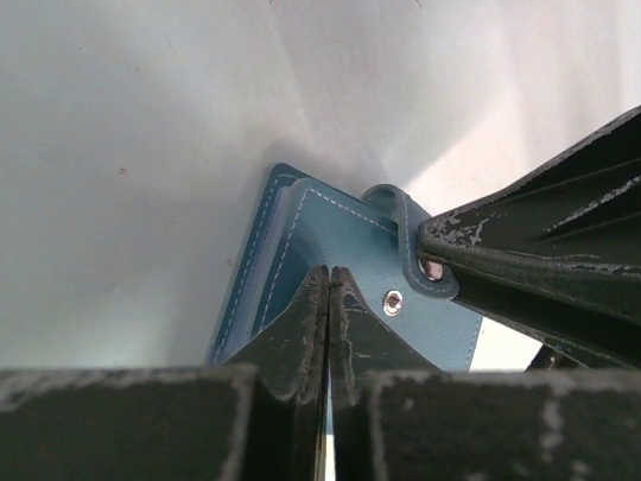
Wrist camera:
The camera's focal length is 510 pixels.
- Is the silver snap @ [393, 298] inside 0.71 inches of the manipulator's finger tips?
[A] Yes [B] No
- [B]
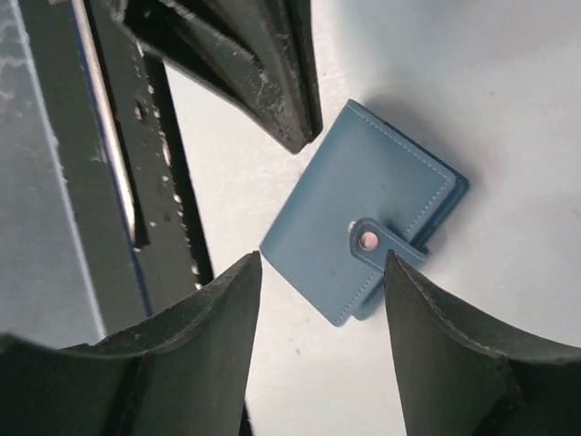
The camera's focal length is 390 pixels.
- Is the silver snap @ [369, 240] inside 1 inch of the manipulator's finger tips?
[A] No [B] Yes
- [A]
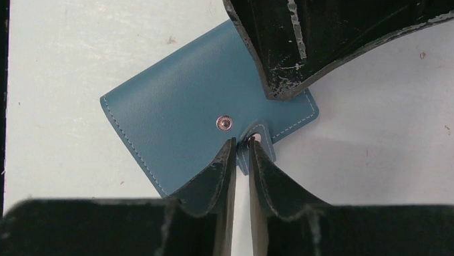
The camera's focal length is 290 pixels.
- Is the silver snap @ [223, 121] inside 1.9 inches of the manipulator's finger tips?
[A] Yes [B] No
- [A]
